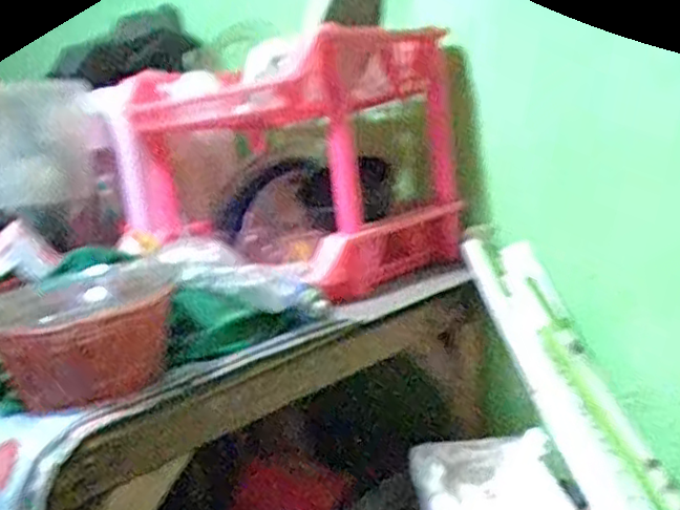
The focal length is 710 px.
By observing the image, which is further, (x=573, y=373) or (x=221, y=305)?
(x=573, y=373)

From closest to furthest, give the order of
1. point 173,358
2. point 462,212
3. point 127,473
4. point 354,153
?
1. point 127,473
2. point 173,358
3. point 354,153
4. point 462,212

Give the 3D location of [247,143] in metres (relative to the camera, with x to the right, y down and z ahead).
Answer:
(-0.159, -0.191, 1.208)

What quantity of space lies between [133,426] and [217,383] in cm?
10.6

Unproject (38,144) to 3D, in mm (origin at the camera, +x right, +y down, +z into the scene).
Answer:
(-489, -180, 1144)

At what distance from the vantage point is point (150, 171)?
1.134m

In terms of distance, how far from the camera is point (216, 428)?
0.766 meters

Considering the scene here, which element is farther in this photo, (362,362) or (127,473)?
(362,362)

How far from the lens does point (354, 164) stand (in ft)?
2.958

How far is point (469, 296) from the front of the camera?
3.508ft

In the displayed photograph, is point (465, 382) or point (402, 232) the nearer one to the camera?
point (402, 232)

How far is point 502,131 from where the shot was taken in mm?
1006

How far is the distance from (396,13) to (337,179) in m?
0.285

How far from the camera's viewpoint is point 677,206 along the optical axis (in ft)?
2.991

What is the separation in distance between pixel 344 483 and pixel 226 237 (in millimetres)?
406

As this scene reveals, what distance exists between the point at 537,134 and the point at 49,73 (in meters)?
0.721

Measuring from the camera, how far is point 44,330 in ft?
2.146

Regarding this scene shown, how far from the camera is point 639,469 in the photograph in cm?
89.9

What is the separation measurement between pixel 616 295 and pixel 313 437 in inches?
17.96

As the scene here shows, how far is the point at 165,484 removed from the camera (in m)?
0.716

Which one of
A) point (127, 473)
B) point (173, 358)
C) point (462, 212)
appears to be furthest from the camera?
point (462, 212)

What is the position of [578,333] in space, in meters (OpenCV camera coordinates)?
(0.332, 0.109, 0.982)

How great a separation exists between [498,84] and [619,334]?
0.383m
